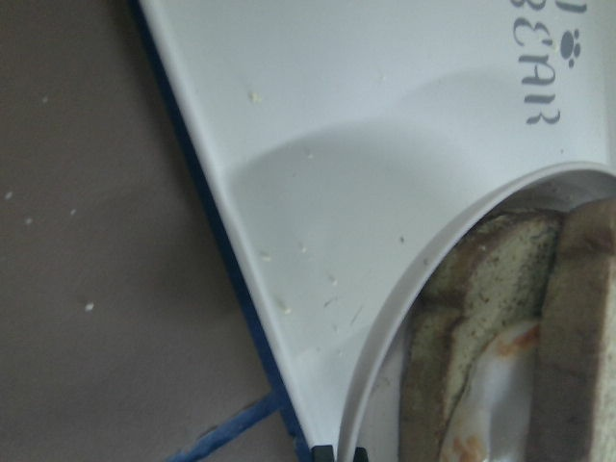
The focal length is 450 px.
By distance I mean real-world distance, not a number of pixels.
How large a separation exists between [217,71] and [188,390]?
0.130 metres

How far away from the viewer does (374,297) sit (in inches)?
8.85

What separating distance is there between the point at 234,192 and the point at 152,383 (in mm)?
84

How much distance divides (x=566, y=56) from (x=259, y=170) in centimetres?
20.5

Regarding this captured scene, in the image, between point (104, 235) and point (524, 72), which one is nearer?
point (104, 235)

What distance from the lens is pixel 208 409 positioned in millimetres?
195

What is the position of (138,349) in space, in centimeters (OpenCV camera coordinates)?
(-6.7, 4.6, 17.6)

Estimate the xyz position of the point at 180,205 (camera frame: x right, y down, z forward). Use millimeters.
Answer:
(-50, -11, 174)

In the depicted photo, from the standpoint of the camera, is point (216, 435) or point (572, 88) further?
point (572, 88)

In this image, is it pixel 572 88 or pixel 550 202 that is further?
pixel 572 88

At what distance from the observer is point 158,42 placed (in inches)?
6.27

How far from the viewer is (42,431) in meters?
0.165

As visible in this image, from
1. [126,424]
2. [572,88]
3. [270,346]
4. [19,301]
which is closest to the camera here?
[19,301]

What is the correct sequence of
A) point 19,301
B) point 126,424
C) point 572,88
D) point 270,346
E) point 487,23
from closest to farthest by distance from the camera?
1. point 19,301
2. point 126,424
3. point 270,346
4. point 487,23
5. point 572,88

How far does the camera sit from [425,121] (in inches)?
8.69

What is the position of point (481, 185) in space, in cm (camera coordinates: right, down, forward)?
(9.6, -2.7, 24.7)

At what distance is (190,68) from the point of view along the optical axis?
16.5cm

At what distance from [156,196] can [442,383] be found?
127mm

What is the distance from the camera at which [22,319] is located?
0.156 metres

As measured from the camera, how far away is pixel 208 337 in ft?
0.620

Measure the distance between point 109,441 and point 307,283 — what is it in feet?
0.336

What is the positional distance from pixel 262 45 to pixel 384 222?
98mm

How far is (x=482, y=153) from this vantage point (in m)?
0.243
